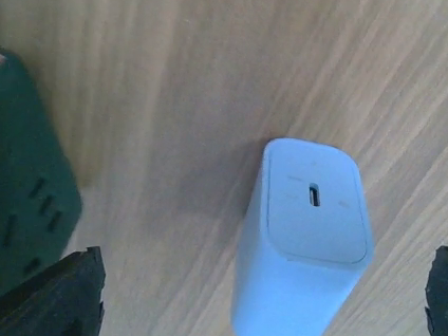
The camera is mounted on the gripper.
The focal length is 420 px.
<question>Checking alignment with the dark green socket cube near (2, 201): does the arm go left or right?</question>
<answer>left</answer>
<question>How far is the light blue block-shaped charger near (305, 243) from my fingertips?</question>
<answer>~1.2 centimeters</answer>
